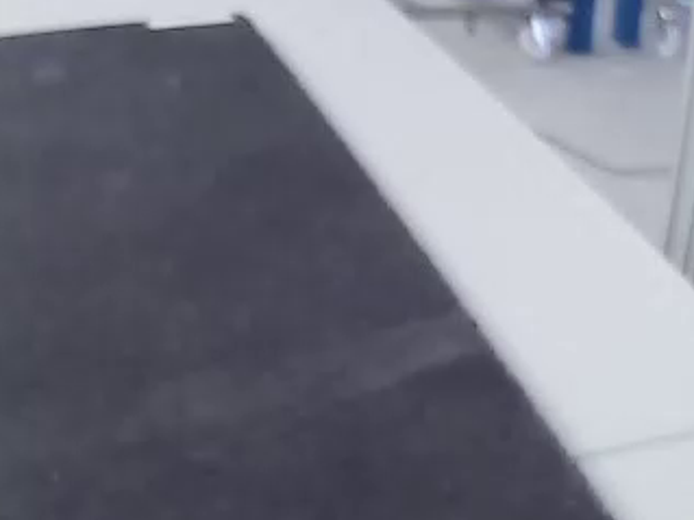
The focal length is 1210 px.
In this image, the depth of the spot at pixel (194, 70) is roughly 80.0 centimetres.
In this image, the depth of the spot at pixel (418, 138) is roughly 71.8 centimetres.
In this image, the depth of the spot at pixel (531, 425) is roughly 45.6 centimetres.
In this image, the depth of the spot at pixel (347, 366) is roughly 48.7 centimetres.
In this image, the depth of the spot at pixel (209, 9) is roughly 94.0 centimetres.
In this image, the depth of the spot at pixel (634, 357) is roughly 51.1 centimetres.
